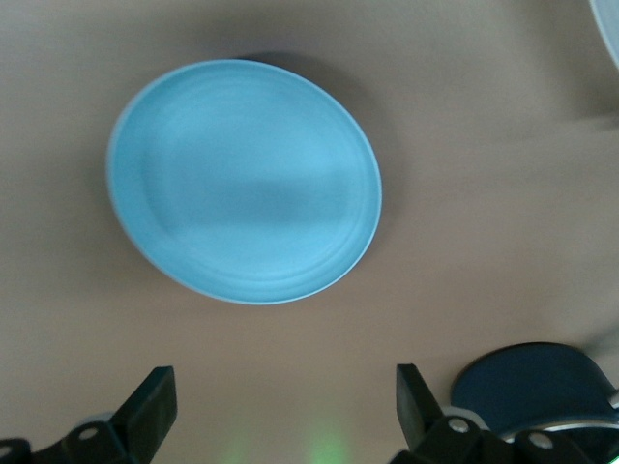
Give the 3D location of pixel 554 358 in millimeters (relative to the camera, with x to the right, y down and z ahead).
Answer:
(238, 122, 363)

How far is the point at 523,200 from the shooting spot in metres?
0.294

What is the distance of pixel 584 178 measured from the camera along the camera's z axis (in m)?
0.282

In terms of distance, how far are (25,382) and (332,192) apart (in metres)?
0.449

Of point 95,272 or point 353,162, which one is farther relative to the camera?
point 95,272

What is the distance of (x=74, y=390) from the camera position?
1.493ft

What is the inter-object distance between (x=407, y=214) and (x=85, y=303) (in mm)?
326

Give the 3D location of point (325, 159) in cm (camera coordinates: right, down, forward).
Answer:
(1.0, -5.5, 28.1)

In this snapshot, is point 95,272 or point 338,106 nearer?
point 338,106

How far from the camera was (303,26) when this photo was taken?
0.235m

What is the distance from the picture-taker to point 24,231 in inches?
12.99

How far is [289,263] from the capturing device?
331 millimetres

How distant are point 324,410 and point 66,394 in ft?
1.057

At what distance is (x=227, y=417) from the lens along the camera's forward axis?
18.67 inches

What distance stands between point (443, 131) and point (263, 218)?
0.154 m

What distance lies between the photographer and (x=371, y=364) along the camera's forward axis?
40.9 cm

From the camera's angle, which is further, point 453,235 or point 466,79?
point 453,235

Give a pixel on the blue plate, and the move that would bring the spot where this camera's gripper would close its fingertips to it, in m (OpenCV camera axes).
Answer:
(244, 180), offset (-0.042, -0.102, 0.130)
